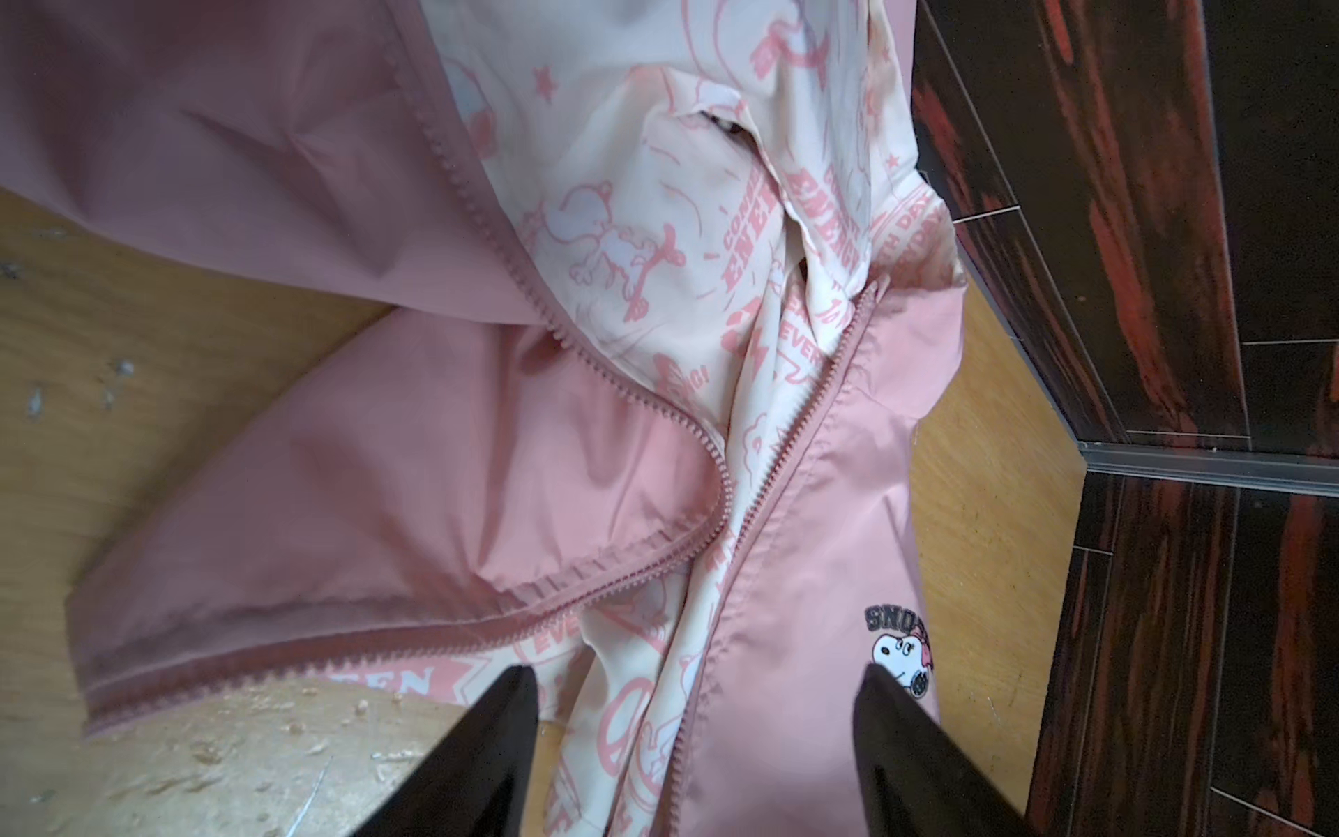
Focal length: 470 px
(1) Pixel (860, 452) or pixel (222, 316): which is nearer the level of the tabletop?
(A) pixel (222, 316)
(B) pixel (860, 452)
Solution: A
